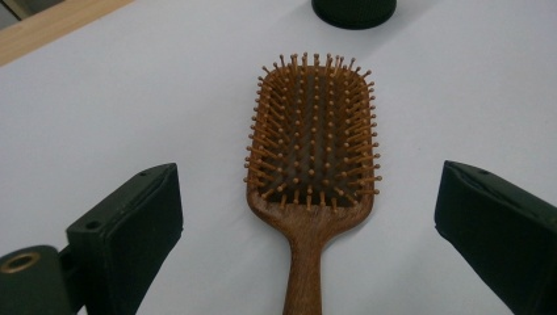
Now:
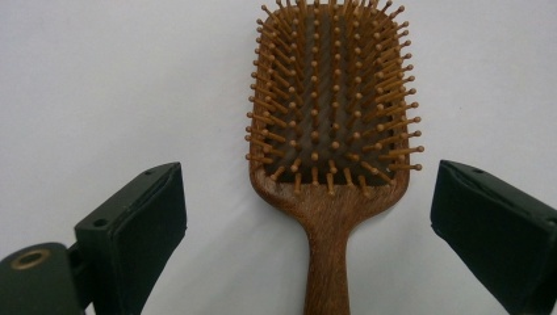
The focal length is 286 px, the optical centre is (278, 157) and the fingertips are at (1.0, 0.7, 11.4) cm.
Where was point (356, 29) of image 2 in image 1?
[332, 87]
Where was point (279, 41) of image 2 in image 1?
[274, 93]
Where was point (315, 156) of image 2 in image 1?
[296, 180]
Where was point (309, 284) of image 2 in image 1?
[289, 284]
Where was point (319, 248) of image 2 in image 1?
[299, 254]
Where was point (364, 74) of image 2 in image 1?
[338, 120]
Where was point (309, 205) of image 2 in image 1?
[292, 220]
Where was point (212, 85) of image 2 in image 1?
[220, 125]
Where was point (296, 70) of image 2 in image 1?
[285, 115]
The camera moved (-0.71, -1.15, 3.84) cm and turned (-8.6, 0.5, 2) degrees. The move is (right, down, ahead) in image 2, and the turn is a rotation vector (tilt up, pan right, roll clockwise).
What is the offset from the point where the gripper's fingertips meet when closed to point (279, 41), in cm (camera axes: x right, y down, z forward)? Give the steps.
Same point in image 1: (274, 93)
Lens distortion: small
Corrected for the turn = (274, 93) rotated by (8.6, -0.5, -2) degrees = (268, 46)
Shift in x = 268 - 279 = -11 px
Pixels from centre = 268 - 278 = -10 px
Depth = (focal length * move right - pixels from centre * move ahead) / shift = (286 * (-0.71) - (-10) * 3.84) / (-11) = (-203.06 - (-38.4)) / (-11) = -164.66 / (-11) = 15.0 cm
Right of the camera = (x - centre x) * depth / focal length = (279 - 278) * 15.0 / 286 = 0.1 cm
Down from the camera = (y - centre y) * depth / focal length = (41 - 157) * 15.0 / 286 = -6.1 cm
Offset = (right, down, depth) - fingertips = (0.1, -6.1, 15.0) - (1.0, 0.7, 11.4) = (-0.9, -6.8, 3.6) cm
Would closing now pinch that exact spot? no
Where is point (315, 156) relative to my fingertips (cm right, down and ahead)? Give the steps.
Same point in image 1: (296, 180)
Lens distortion: small
Corrected for the turn = (296, 180) rotated by (8.6, -0.5, -2) degrees = (294, 136)
Shift in x = 294 - 315 = -21 px
Pixels from centre = 294 - 278 = 16 px
Depth = (focal length * move right - pixels from centre * move ahead) / shift = (286 * (-0.71) - 16 * 3.84) / (-21) = (-203.06 - 61.44) / (-21) = -264.5 / (-21) = 12.6 cm
Right of the camera = (x - centre x) * depth / focal length = (315 - 278) * 12.6 / 286 = 1.6 cm
Down from the camera = (y - centre y) * depth / focal length = (156 - 157) * 12.6 / 286 = 0.0 cm
Offset = (right, down, depth) - fingertips = (1.6, 0.0, 12.6) - (1.0, 0.7, 11.4) = (0.6, -0.7, 1.2) cm
Would closing now pinch that exact spot? maybe
